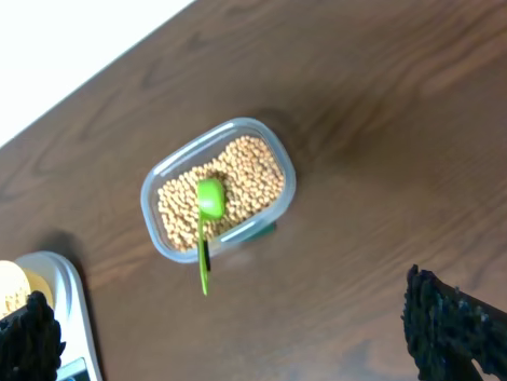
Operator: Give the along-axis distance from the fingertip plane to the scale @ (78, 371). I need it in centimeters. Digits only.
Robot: 21.2
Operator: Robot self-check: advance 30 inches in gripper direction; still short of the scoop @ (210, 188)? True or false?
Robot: false
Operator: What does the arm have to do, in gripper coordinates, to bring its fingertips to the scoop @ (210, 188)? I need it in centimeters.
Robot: 0.9 left, 7.5 down, 25.9 forward
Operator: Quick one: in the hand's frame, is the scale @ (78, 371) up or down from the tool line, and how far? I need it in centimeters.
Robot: 29.1 down
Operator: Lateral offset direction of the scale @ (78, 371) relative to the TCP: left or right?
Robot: left
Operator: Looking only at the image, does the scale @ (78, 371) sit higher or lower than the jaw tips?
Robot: lower
